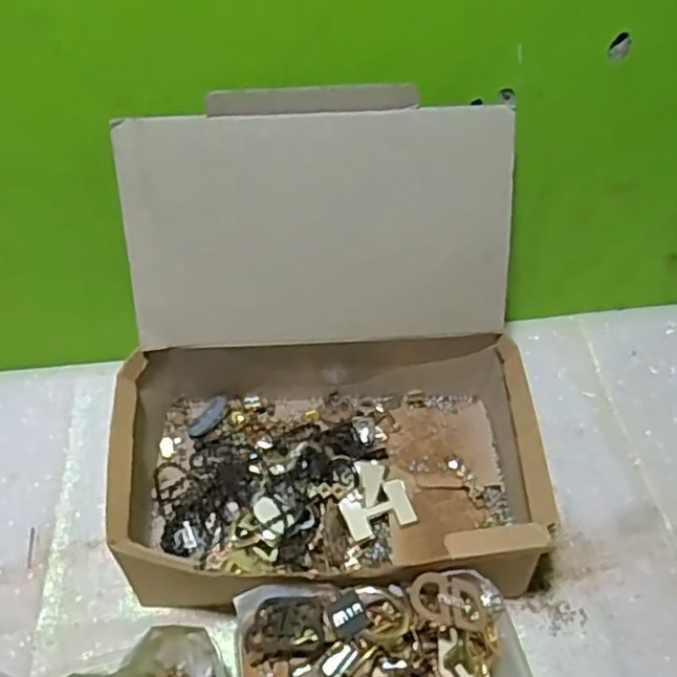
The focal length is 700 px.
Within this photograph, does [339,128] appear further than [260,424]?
No

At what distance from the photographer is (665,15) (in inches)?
20.82

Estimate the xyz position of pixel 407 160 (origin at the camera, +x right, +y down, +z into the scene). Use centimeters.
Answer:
(5.4, -13.9, 54.8)

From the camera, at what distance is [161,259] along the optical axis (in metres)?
0.577

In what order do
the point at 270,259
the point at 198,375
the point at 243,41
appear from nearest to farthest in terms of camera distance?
the point at 243,41 → the point at 270,259 → the point at 198,375

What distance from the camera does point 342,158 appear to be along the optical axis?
0.546m

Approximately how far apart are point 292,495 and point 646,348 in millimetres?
398

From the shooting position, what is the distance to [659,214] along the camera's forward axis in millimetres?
669

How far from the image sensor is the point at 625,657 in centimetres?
53.4

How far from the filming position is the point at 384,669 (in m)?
0.488

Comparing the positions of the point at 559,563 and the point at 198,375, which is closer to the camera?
the point at 559,563

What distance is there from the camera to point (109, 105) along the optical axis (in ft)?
1.727

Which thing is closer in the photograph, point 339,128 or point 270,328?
point 339,128

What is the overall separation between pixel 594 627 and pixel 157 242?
1.522ft

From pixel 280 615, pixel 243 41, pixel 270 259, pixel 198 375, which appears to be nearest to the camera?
pixel 280 615

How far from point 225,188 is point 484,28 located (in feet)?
0.759

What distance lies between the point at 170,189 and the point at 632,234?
1.445 ft

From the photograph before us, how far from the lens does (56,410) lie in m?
0.689

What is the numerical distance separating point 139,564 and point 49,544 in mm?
147

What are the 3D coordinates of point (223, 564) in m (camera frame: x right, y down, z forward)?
(-0.090, 0.178, 0.550)

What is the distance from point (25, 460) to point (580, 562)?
19.90 inches

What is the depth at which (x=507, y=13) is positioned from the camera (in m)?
0.513

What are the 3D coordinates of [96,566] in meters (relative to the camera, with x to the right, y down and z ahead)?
(-0.204, 0.192, 0.589)
